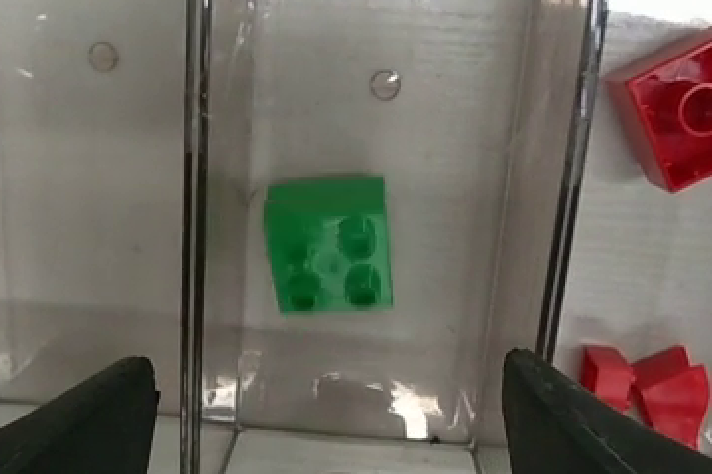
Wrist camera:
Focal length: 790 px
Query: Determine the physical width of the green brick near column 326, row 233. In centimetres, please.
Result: About 3.1 centimetres
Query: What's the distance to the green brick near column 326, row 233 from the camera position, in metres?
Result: About 0.204 metres
